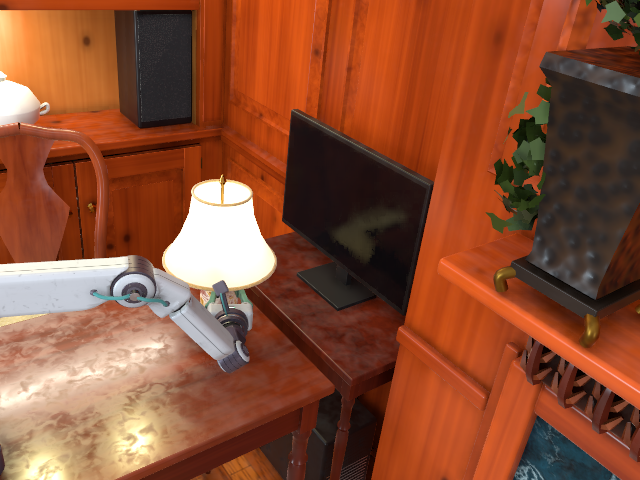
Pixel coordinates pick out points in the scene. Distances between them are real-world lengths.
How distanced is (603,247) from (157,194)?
182.0 cm

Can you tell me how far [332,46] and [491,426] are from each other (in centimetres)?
109.5

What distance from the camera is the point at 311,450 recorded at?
180.1 centimetres

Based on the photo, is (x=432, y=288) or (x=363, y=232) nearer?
(x=432, y=288)

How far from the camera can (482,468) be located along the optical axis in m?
1.163

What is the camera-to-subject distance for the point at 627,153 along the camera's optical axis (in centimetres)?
65.7

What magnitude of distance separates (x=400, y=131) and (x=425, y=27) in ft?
0.851

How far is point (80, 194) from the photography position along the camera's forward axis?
2.086 metres

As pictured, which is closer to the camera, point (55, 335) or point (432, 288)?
point (432, 288)

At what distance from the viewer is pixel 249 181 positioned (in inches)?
88.45

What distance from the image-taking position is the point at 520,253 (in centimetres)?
95.6

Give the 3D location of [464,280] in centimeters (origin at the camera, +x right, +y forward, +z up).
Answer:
(21.0, 88.5, -5.9)

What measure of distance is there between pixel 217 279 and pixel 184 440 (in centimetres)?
31.3

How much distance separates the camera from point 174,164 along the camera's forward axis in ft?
7.383

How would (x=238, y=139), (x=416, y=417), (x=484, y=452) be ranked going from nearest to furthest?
(x=484, y=452) < (x=416, y=417) < (x=238, y=139)

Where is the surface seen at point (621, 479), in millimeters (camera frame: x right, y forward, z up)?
(459, 924, -364)

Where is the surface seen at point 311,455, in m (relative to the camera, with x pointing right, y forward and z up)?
(-0.025, 1.808, -0.642)

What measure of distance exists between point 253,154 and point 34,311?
1.303 m

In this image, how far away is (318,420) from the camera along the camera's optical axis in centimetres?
180.1

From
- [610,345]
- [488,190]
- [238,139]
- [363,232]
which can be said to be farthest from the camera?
[238,139]

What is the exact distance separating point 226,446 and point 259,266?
37.5 centimetres

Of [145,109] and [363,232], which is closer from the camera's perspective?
[363,232]

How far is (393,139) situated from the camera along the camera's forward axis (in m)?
1.568
